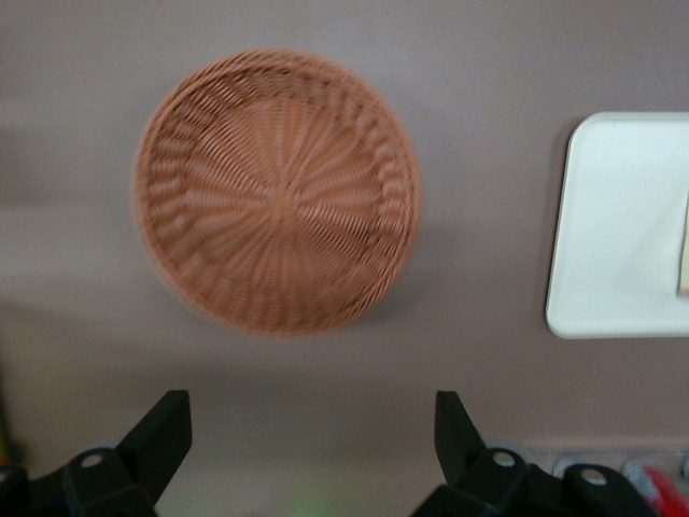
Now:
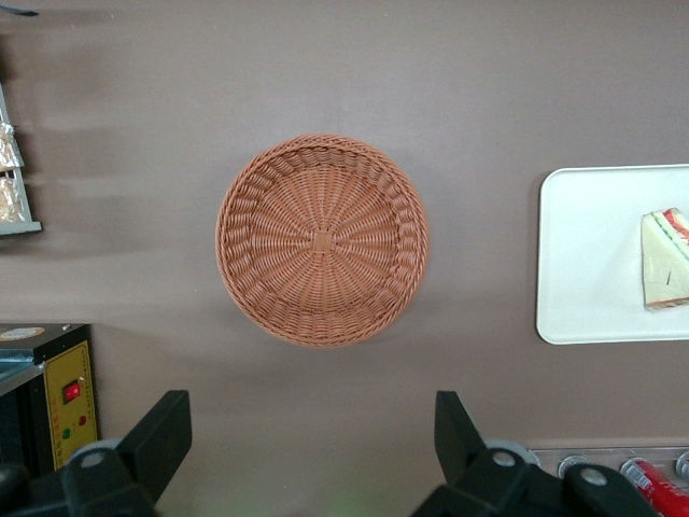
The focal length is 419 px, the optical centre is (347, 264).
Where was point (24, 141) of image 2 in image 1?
out of view
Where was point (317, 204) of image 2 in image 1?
[274, 149]
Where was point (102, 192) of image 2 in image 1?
out of view
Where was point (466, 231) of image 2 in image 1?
[469, 192]
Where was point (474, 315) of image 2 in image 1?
[471, 298]
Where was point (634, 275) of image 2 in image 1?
[671, 254]
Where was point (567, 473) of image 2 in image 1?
on the gripper
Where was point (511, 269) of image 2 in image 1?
[522, 243]
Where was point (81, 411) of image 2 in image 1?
out of view
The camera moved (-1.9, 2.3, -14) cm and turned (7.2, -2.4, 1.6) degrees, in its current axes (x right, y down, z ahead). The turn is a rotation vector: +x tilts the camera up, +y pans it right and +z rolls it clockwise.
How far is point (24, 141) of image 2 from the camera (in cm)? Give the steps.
In image 1: out of view, so can't triangulate
Depth ≈ 60.6 cm
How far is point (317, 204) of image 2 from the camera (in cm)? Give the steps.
In image 1: (274, 149)
Lens distortion: small
Corrected for the turn = (274, 149) rotated by (-7.2, 2.4, -1.6) degrees = (291, 206)
Parallax in x = 291 - 317 = -26 px
Pixels from centre = 291 - 347 = -56 px
Depth = (focal length * move right - pixels from centre * move ahead) / parallax = (419 * (-1.9) - (-56) * (-14)) / (-26) = (-796.1 - 784) / (-26) = -1580.1 / (-26) = 60.8 cm
